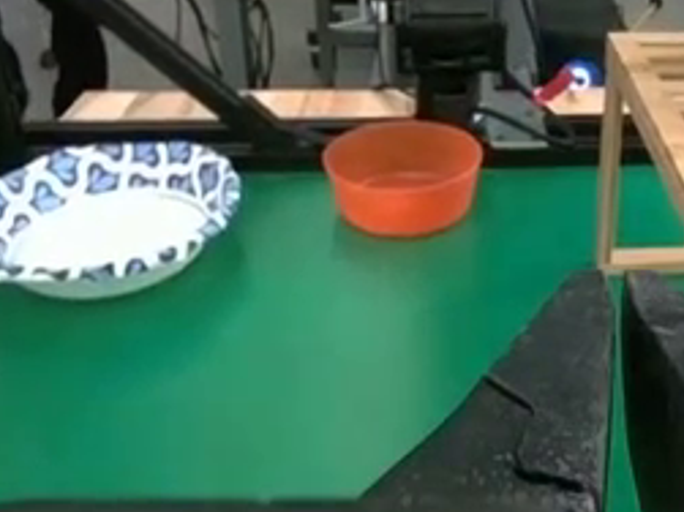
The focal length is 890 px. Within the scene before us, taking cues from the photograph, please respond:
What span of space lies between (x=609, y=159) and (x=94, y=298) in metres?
0.346

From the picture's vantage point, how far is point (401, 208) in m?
0.655

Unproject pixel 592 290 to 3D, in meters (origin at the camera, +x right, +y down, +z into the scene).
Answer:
(0.028, 0.004, 0.097)

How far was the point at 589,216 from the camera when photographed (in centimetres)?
67.5

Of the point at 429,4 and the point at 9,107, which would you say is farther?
the point at 9,107

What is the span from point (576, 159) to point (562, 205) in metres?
0.080

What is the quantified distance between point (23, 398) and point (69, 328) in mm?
67

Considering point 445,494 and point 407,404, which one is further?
point 407,404

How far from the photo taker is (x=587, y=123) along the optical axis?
79.7 cm

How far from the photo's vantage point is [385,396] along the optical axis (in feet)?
1.700

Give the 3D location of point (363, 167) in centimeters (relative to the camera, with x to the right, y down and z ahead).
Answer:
(1.9, -7.1, 72.6)

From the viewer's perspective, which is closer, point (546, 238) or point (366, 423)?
point (366, 423)

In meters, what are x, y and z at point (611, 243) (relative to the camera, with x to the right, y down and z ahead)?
(0.185, -0.007, 0.598)

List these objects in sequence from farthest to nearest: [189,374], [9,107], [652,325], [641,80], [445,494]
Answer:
[9,107]
[189,374]
[641,80]
[652,325]
[445,494]

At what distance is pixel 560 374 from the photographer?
76mm

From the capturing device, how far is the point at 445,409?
0.504m

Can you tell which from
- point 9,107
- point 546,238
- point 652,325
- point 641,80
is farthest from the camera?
point 9,107

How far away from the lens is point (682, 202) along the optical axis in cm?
36.1

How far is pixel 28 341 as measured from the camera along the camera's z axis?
0.598 meters

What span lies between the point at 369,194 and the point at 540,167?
0.604 ft

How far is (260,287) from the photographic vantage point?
63.0 centimetres

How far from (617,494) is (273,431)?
7.25 inches

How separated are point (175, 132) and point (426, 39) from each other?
258 mm
